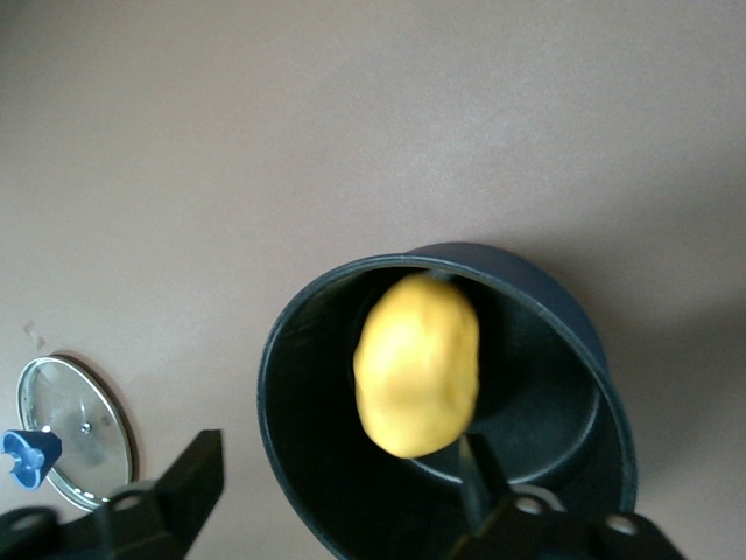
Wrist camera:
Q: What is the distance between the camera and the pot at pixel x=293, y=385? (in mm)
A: 242 mm or so.
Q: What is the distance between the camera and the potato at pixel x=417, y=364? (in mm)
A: 197 mm or so.
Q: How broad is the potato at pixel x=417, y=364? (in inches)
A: I'd say 2.3 in.
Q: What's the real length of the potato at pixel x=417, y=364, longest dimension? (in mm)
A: I'd say 85 mm.
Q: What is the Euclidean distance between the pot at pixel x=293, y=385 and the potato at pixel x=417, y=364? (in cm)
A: It's about 8.0 cm.
